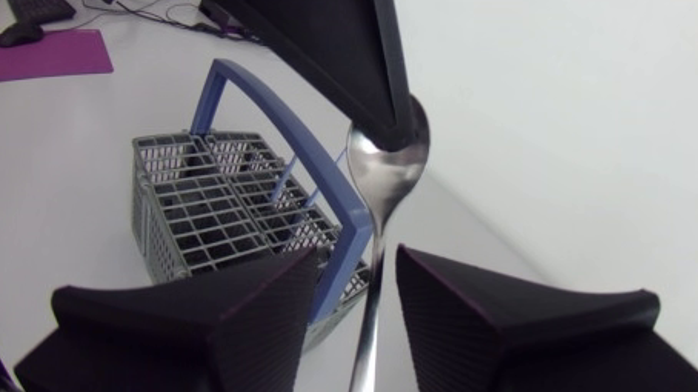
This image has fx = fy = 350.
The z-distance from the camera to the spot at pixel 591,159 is 22 in.
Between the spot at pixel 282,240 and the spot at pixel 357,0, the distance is 9 in.
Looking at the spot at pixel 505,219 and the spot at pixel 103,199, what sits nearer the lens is the spot at pixel 103,199.
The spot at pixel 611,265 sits 22 in from the camera.
